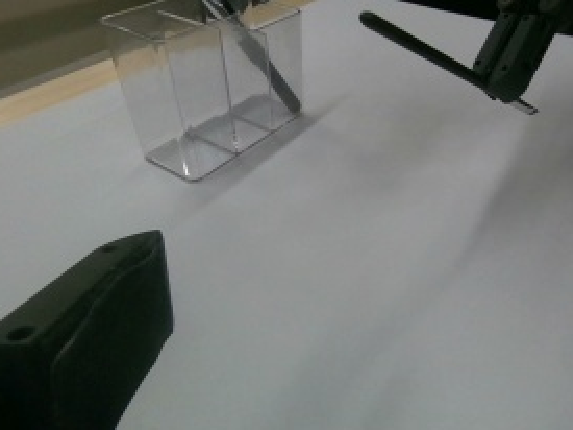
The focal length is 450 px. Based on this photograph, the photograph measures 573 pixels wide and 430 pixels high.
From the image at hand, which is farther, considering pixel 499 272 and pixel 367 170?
pixel 367 170

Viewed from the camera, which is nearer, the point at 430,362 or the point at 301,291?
the point at 430,362

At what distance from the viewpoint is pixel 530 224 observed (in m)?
0.273

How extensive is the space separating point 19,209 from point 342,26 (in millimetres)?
405

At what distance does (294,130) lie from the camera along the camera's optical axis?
370 mm

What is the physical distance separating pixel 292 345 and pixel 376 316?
4.5 cm

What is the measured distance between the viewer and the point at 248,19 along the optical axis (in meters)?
0.357

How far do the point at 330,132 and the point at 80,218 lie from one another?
19.0 centimetres

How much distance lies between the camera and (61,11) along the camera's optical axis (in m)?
1.418

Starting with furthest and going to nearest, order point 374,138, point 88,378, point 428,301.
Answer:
1. point 374,138
2. point 428,301
3. point 88,378

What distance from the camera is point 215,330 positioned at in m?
0.230

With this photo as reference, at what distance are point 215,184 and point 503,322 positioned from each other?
7.98 inches

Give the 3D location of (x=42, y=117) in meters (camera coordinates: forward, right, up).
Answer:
(0.400, -0.203, 0.081)

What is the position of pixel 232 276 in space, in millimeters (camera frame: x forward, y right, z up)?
(256, -29, -34)

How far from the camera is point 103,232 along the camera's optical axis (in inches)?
11.39

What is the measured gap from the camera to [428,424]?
18.6cm

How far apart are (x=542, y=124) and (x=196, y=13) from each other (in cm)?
29.1

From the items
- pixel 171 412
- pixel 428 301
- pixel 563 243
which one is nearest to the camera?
pixel 171 412

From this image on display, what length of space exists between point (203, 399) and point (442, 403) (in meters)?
0.106

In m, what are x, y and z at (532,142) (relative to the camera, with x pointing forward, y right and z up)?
(0.342, 0.197, 0.058)

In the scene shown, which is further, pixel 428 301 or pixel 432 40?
pixel 432 40

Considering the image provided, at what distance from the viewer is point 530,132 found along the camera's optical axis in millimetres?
354

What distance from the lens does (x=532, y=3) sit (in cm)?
22.9
